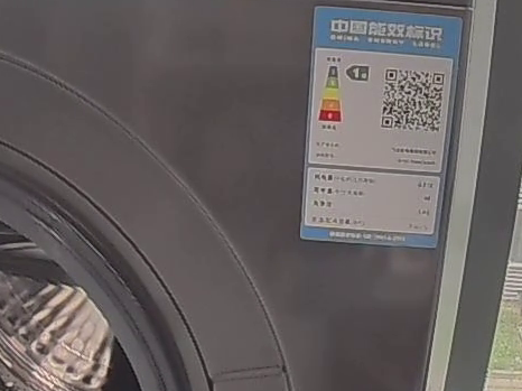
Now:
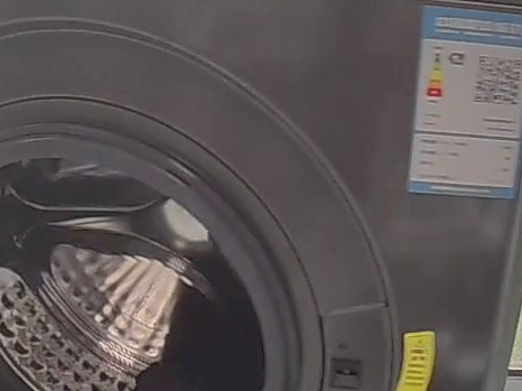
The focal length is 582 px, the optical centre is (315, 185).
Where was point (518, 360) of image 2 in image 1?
[497, 382]
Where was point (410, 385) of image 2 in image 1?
out of view
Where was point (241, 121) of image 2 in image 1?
[106, 151]
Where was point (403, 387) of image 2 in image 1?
out of view
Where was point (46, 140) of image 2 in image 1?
out of view
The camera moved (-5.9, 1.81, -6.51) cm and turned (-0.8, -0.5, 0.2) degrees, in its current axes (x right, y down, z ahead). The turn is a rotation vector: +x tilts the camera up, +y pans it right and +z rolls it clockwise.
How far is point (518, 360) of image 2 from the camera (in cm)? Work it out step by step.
Same point in image 1: (497, 382)
Lens distortion: too large to triangulate
Depth by eye ≈ 112.5 cm
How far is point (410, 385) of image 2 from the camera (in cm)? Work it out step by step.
Same point in image 1: out of view, so can't triangulate
Depth by eye ≈ 38.4 cm
